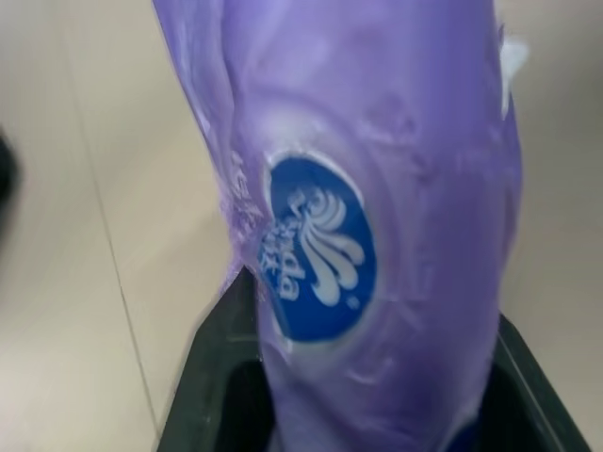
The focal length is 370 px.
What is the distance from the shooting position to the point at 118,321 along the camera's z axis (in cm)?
20.4

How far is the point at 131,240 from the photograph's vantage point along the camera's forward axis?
0.216 metres

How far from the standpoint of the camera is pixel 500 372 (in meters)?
0.066

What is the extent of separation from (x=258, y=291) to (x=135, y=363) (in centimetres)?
16.0

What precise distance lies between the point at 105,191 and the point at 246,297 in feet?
0.681

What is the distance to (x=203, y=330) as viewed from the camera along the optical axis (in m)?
0.067

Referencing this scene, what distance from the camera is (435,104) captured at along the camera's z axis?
0.181 feet

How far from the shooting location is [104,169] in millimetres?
244

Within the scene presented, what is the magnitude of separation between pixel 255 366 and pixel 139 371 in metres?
0.156

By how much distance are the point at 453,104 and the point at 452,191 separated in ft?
0.044

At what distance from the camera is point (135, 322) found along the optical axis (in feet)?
0.652

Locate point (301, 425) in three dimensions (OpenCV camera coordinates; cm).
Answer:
(0.0, 3.3, 6.1)

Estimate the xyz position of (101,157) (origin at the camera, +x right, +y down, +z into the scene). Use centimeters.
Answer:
(-13.5, -4.7, 24.8)

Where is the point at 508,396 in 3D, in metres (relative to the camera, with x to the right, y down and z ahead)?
(0.037, 0.030, 0.065)

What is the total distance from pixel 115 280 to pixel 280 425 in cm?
18.3

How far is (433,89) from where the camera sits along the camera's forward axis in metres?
0.055

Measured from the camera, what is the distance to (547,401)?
0.061m
